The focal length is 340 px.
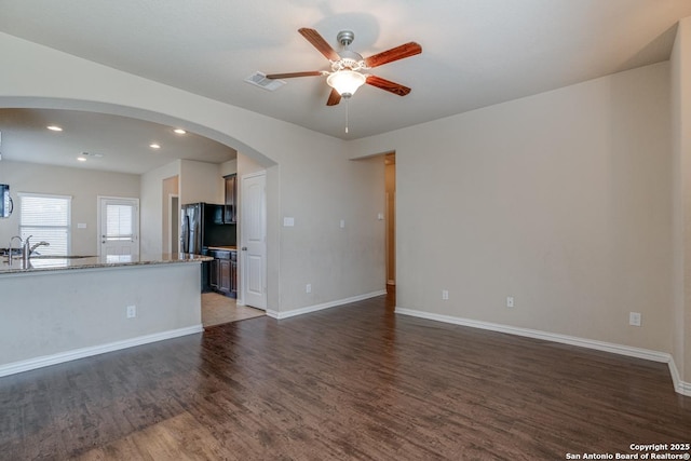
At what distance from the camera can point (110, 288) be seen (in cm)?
346

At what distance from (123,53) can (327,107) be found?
2049 millimetres

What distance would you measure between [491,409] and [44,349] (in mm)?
3822

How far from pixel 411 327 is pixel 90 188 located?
8.34 m

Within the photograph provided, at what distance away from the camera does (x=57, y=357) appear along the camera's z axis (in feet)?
10.2

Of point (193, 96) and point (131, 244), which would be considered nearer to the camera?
point (193, 96)

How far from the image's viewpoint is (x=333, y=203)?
539 centimetres

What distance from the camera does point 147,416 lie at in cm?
220

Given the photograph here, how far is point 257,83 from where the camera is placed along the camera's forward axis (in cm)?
338

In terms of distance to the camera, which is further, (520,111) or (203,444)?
(520,111)

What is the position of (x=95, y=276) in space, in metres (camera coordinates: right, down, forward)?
(-2.51, 0.47, 3.37)

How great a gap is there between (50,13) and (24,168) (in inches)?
274

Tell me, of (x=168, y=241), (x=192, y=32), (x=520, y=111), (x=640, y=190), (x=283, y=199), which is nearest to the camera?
(x=192, y=32)

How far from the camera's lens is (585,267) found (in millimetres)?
3443

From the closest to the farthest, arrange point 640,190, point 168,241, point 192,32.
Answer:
point 192,32
point 640,190
point 168,241

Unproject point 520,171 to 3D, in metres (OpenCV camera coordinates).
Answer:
(2.02, -0.68, 3.86)

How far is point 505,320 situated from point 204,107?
14.0 ft

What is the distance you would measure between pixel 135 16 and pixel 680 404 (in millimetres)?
4633

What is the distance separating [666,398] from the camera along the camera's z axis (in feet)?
7.80

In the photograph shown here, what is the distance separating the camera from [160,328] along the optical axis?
378 cm

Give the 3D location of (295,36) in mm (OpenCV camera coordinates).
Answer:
(-386, -1495, 2578)

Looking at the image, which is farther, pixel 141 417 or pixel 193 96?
pixel 193 96

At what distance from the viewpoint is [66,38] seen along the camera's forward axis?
8.55 ft
